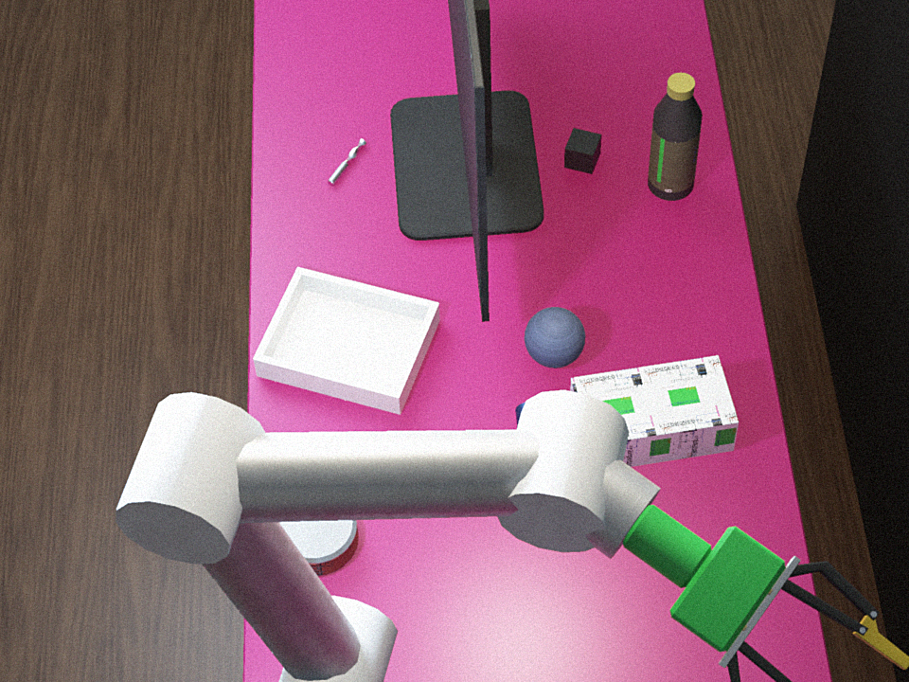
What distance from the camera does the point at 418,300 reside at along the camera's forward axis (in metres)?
2.002

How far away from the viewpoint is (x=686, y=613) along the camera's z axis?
1.395 metres

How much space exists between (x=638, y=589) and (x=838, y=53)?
1.099 meters

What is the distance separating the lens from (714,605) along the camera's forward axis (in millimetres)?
1394

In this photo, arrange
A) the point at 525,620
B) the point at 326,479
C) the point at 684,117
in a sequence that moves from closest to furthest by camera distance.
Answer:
1. the point at 326,479
2. the point at 525,620
3. the point at 684,117

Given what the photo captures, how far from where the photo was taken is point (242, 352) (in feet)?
9.348

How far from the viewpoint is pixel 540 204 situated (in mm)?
2108

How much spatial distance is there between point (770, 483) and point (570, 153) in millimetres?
479

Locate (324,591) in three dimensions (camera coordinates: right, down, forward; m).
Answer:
(-0.108, 0.207, 1.495)

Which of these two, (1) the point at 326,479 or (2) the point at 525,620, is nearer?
(1) the point at 326,479

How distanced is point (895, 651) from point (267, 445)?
50.2 cm

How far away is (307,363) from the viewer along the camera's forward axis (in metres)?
1.994

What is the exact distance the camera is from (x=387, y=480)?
1364 millimetres

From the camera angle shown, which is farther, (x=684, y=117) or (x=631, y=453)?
(x=684, y=117)

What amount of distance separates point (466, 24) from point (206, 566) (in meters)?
0.597

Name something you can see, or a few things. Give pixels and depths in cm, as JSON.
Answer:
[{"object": "ball", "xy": [555, 337], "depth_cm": 193.4}]

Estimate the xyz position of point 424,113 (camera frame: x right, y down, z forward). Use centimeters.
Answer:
(-3.6, -27.6, 219.6)

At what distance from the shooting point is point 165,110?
315.5 cm
